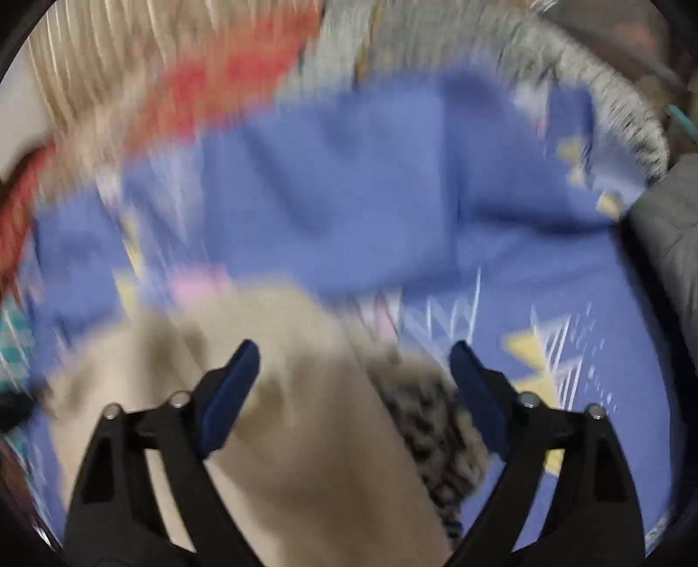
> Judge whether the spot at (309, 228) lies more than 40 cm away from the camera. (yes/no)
no
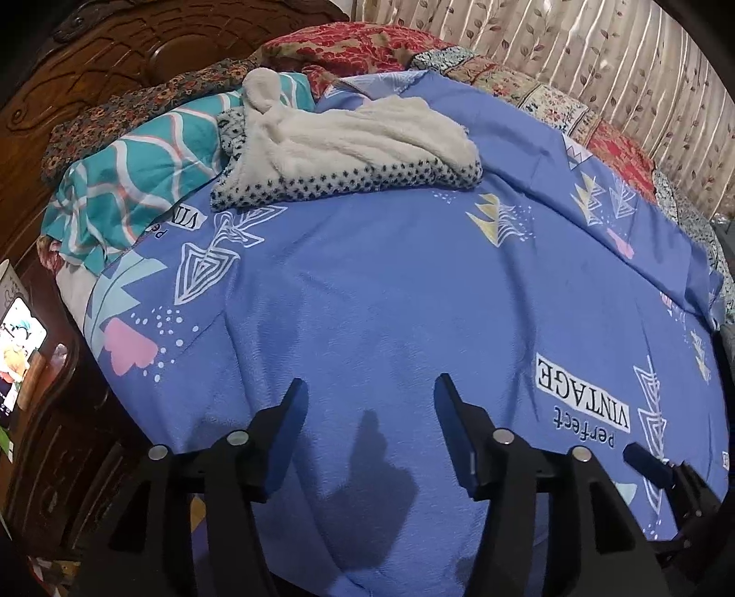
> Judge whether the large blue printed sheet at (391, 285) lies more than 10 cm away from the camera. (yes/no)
yes
